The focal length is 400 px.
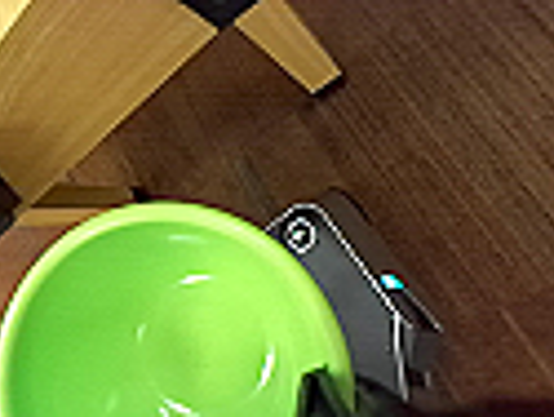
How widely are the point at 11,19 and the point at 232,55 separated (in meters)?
0.89

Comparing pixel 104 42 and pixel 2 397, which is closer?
pixel 2 397

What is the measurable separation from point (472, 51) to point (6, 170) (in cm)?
85.7

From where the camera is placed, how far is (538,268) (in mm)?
795

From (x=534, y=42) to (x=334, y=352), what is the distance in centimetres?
88.8

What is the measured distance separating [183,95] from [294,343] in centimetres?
111.6

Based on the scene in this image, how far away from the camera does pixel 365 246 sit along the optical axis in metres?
0.71

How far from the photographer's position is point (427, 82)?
875 millimetres

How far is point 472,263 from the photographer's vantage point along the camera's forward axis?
84.9cm

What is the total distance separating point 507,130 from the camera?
81.3 cm

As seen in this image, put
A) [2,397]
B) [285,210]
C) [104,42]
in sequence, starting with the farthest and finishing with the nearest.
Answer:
1. [285,210]
2. [104,42]
3. [2,397]

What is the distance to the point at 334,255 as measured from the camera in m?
0.67

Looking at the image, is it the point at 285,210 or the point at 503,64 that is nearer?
the point at 503,64

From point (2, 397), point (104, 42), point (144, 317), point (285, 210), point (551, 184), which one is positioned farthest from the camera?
point (285, 210)

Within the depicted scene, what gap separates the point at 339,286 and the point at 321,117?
0.48 m

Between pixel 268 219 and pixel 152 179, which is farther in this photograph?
pixel 152 179

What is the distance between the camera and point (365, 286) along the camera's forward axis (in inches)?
25.12

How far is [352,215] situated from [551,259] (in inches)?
15.83

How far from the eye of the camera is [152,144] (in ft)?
4.05

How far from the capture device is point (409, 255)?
90.5cm

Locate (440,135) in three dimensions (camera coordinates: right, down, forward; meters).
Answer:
(0.354, -0.158, 0.867)

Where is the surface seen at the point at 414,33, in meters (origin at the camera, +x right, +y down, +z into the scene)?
(0.302, -0.386, 0.882)

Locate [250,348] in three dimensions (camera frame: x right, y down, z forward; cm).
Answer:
(-1.1, 5.8, 16.6)
